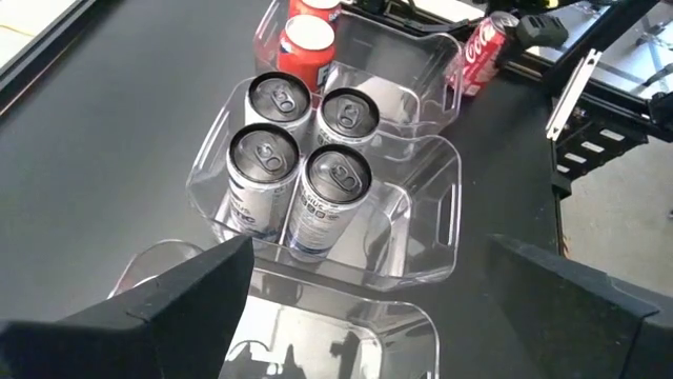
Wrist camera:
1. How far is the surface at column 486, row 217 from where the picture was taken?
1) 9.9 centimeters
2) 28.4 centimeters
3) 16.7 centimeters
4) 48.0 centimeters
4
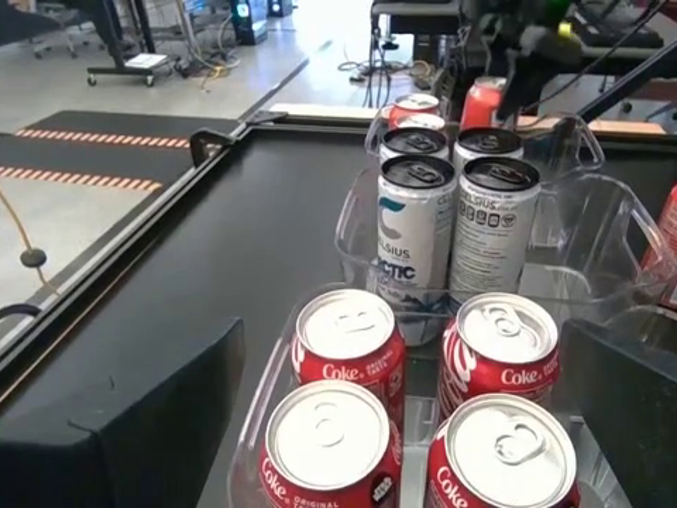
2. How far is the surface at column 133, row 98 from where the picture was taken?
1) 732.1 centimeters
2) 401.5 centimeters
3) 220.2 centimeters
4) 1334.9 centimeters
2
